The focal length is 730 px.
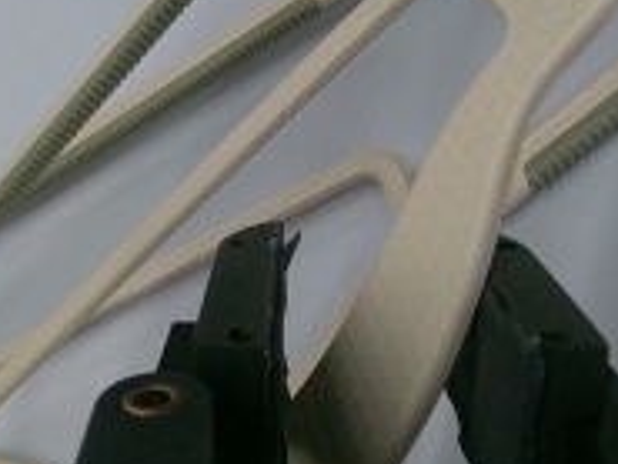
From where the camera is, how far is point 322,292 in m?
0.171

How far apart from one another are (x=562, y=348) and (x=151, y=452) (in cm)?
4.0

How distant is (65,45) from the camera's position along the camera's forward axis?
0.254 metres

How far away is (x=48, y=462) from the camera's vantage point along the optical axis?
19.2cm

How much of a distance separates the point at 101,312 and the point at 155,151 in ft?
0.164

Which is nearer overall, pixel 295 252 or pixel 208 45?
pixel 295 252

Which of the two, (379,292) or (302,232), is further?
(302,232)

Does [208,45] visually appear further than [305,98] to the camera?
Yes

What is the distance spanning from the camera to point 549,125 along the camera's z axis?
0.156 meters

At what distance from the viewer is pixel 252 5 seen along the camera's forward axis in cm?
21.6

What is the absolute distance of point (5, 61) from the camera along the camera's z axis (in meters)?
0.268

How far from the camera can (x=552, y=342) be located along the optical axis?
74mm

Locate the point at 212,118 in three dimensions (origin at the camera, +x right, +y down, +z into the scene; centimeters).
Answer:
(-2.8, -3.3, 20.7)

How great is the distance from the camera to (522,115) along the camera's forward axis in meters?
0.076

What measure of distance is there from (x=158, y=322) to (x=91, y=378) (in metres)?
0.026

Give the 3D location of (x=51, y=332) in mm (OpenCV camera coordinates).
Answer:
(-70, 27, 195)

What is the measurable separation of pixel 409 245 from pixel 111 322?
0.140 m
